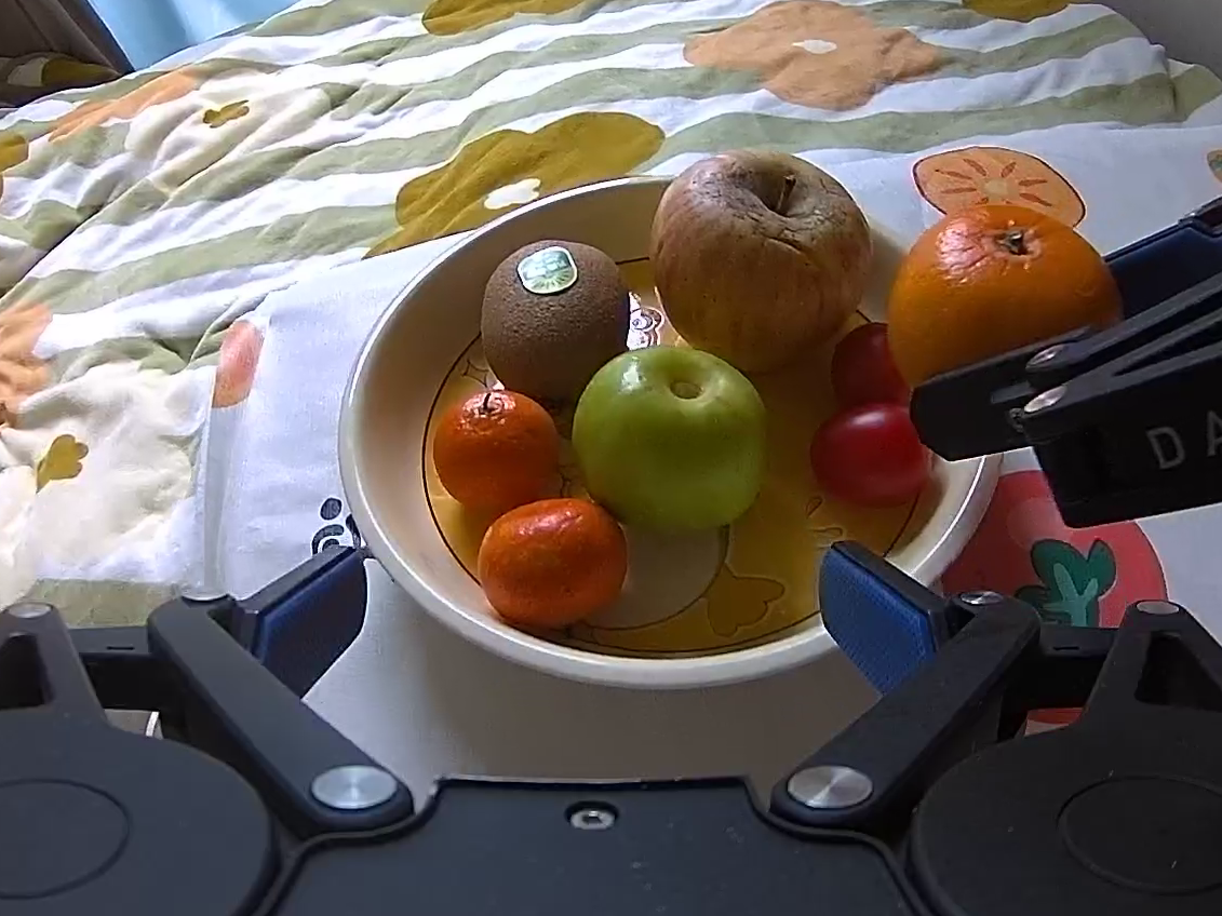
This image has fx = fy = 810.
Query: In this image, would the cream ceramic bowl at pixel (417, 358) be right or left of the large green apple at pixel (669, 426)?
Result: left
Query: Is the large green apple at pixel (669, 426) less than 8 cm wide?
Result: yes
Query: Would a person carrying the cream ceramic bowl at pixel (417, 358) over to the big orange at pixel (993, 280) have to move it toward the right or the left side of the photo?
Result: right
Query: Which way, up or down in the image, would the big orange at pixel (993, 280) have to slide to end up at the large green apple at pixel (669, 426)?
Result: down
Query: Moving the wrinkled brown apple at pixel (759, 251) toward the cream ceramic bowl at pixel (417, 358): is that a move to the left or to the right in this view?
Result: left
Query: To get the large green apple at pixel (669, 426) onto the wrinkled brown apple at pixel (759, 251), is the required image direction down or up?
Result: up
